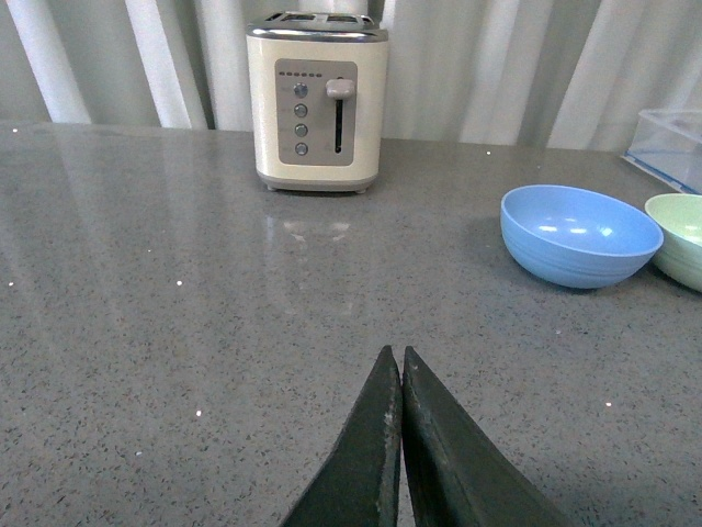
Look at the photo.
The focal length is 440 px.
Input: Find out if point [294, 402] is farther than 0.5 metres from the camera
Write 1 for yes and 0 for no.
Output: 0
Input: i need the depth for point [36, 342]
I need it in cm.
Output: The camera is 30.5 centimetres from point [36, 342].
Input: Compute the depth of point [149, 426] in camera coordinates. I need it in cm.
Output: Looks like 25.0 centimetres.
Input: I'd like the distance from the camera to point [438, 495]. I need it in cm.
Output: Depth: 7.0 centimetres.
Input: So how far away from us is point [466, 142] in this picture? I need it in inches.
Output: Depth: 29.8 inches.
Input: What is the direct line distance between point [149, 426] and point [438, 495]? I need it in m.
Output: Roughly 0.229 metres.
